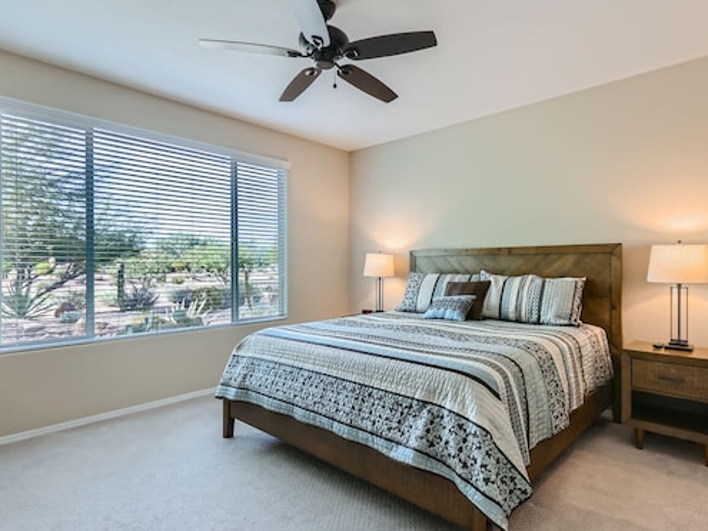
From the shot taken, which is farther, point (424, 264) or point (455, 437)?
point (424, 264)

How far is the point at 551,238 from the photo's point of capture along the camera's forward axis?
344 centimetres

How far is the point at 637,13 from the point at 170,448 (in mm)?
3929

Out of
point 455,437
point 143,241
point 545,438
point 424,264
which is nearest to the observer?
point 455,437

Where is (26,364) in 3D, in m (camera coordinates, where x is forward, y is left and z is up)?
(3.08, 2.30, -0.70)

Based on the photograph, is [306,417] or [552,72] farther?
[552,72]

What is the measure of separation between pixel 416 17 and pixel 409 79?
0.79 m

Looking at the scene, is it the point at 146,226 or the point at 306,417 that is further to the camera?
the point at 146,226

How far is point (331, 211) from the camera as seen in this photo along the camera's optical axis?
5132 millimetres

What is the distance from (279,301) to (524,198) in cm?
280

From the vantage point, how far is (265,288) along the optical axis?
14.8 ft

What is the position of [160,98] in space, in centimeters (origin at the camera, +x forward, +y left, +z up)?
(374, 167, 146)

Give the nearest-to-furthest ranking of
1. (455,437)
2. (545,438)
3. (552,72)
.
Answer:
(455,437)
(545,438)
(552,72)

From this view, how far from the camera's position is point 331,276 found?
5.12 meters

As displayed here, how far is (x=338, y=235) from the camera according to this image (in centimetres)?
522

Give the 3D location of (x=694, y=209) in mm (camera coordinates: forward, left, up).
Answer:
(2686, -2432, 398)

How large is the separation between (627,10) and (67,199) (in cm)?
396

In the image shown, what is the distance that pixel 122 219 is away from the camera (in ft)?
11.6

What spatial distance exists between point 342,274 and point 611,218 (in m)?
3.14

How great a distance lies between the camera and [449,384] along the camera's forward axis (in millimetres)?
1740

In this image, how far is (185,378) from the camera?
12.7ft

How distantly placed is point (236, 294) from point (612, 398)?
353 cm

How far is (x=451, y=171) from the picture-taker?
4.21 meters
